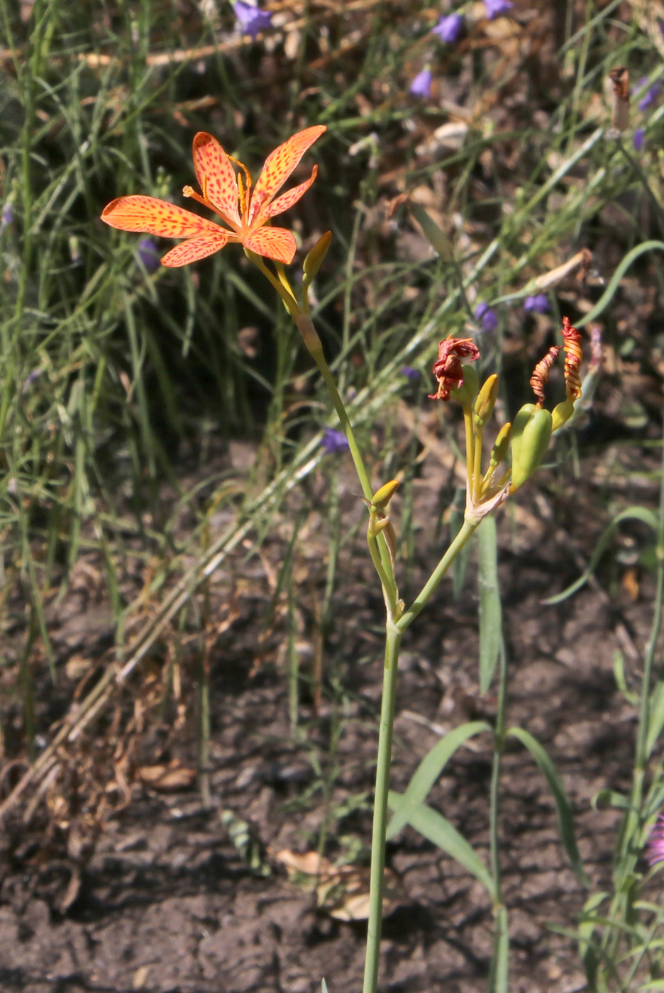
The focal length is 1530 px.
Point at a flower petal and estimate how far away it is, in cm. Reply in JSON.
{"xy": [155, 218], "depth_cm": 37.7}
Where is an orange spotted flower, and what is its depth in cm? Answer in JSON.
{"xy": [224, 203], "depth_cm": 39.9}
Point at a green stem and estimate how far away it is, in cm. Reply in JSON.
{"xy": [352, 444], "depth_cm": 36.2}
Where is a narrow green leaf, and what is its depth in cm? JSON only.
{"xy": [487, 603], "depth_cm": 48.6}
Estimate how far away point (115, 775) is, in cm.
66.1
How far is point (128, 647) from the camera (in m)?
0.639
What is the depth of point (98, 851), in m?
0.634
